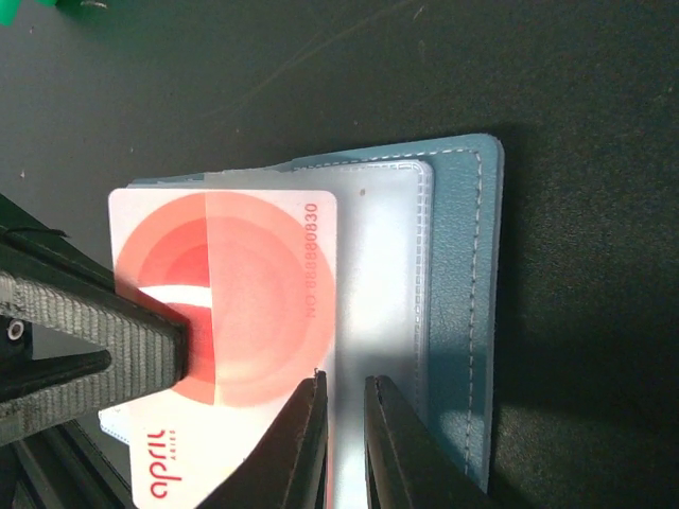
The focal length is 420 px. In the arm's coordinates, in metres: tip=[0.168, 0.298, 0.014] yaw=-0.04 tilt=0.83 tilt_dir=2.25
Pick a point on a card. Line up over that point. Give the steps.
Card: pixel (241, 262)
Spot straight below the gripper: (347, 400)
Error right in the image ≈ -0.018 m
Error up in the image ≈ 0.031 m
Image right, in the arm's axes = (cos(yaw), sin(yaw)) = (cos(-0.04), sin(-0.04)) = (0.999, -0.040)
Image up, in the arm's axes = (-sin(yaw), cos(yaw)) = (0.040, 0.999)
Move = error right * image right + error up * image up = -0.018 * (0.999, -0.040) + 0.031 * (0.040, 0.999) = (-0.017, 0.032) m
Target = tip + move = (0.168, 0.298) + (-0.017, 0.032) = (0.151, 0.330) m
Distance to move = sqrt((-0.017)^2 + 0.032^2) = 0.036 m
Lined up before the move (within 0.02 m)? 0.036 >= 0.02, so no
